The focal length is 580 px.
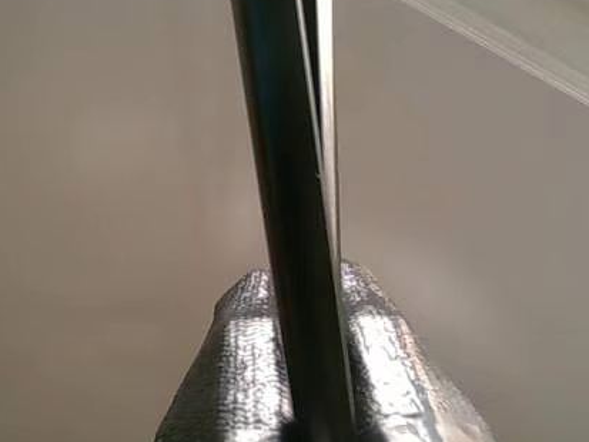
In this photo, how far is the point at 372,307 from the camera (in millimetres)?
75

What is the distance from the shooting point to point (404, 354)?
0.222 feet

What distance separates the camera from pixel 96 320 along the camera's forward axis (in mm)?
348

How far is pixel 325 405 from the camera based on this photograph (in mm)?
61

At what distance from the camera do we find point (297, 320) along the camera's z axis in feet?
0.199

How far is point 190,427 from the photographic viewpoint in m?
0.060

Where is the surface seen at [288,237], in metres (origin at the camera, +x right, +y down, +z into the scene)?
(-0.001, 0.002, 0.059)

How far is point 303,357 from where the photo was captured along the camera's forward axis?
61 mm

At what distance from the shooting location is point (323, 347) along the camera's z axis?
6.1 centimetres

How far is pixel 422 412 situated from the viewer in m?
0.061

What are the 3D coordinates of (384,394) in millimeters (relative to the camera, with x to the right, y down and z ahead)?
(10, 19, 63)

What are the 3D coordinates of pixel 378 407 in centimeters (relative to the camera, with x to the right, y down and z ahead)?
(0.9, 2.0, 6.1)
